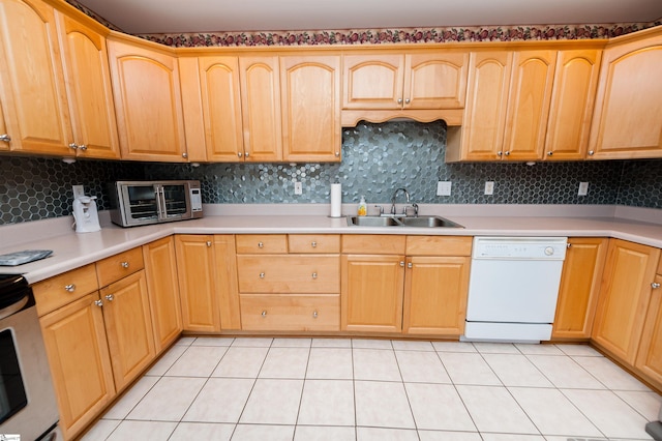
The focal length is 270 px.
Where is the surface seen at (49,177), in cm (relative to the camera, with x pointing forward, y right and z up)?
(167, -174, 26)

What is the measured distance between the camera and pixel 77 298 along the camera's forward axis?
1223 millimetres

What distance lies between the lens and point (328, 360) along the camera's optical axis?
1.84 metres

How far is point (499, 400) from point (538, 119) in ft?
6.18

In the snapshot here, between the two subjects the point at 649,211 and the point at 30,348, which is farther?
the point at 649,211

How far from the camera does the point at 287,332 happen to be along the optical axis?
6.84 feet

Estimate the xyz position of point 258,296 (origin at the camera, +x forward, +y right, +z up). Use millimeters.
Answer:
(2012, -542, -565)

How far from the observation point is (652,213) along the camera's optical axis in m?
2.07

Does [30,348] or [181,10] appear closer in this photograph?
[30,348]

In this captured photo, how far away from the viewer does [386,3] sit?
1.85 meters

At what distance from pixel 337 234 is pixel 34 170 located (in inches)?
73.3

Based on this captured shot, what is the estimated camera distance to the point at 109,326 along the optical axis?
1.40 m

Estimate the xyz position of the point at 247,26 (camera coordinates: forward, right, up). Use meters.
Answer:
(2.16, -0.66, 1.55)

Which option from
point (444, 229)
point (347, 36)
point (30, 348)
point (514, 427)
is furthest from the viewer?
point (347, 36)

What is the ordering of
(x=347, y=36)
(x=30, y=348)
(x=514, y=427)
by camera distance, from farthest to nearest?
(x=347, y=36), (x=514, y=427), (x=30, y=348)

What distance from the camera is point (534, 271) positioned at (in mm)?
1874

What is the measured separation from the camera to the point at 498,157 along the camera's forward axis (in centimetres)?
203

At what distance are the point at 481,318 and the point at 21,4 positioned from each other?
3.10 metres

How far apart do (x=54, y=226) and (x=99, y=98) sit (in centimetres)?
82

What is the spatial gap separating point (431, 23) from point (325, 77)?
96 cm

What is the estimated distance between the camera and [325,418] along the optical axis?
55.5 inches

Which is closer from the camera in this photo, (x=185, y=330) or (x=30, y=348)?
(x=30, y=348)

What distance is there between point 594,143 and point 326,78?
200 cm
